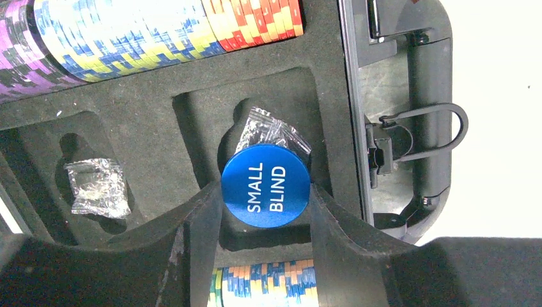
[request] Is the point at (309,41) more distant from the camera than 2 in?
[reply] yes
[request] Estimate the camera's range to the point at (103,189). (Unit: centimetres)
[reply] about 17.3 cm
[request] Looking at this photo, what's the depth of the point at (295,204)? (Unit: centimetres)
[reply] about 14.8 cm
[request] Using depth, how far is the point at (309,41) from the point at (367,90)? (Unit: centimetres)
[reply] about 7.1 cm
